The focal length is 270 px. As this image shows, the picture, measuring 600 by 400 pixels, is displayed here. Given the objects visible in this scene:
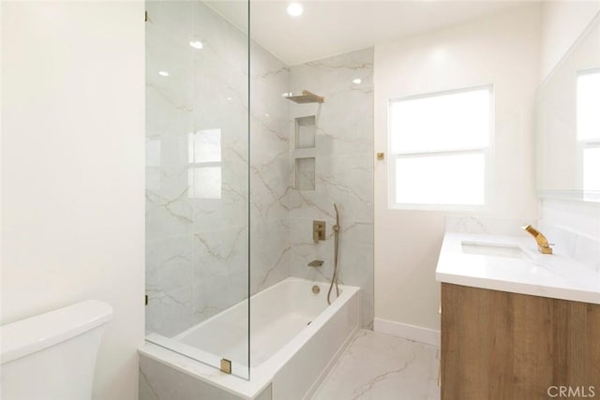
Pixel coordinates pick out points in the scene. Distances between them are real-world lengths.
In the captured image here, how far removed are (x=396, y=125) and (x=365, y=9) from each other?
0.96 metres

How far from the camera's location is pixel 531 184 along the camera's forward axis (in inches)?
78.2

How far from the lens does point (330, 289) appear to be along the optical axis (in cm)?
262

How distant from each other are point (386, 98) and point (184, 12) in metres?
1.70

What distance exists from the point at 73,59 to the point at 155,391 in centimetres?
162

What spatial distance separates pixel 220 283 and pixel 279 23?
2.05m

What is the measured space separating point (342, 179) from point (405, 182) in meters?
0.57

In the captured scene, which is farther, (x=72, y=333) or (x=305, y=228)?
(x=305, y=228)

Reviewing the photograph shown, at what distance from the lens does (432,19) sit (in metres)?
2.13

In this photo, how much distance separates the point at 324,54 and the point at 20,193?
2.52 meters

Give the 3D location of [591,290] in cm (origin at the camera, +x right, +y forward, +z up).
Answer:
(95, 89, -30)

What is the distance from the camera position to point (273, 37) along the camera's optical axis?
7.82ft

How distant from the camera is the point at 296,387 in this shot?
1519 millimetres

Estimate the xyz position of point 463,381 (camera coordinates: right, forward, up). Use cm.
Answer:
(63, 105, -70)

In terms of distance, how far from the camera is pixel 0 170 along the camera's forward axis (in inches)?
39.1

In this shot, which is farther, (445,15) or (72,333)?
(445,15)

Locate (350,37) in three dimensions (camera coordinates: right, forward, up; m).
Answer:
(0.44, 2.38, 1.42)

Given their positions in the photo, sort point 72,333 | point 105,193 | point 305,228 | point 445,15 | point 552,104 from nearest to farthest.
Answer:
point 72,333
point 105,193
point 552,104
point 445,15
point 305,228

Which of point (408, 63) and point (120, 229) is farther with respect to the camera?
point (408, 63)

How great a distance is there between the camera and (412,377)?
73.0 inches

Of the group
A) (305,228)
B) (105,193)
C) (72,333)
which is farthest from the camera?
(305,228)

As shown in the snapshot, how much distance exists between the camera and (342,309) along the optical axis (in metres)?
2.15

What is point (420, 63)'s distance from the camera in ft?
7.64
